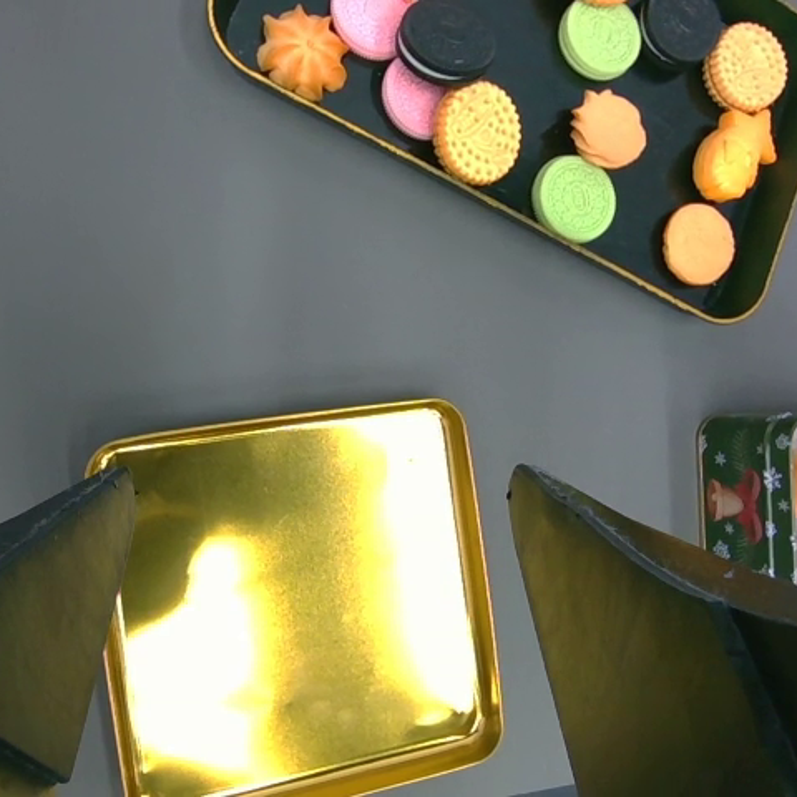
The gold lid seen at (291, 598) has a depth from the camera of 30 centimeters.
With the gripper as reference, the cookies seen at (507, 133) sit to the right.
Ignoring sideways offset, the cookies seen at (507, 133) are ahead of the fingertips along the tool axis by 22 centimeters.
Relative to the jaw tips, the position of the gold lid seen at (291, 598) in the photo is lower.
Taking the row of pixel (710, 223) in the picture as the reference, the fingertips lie below it.
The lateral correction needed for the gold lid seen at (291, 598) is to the left.
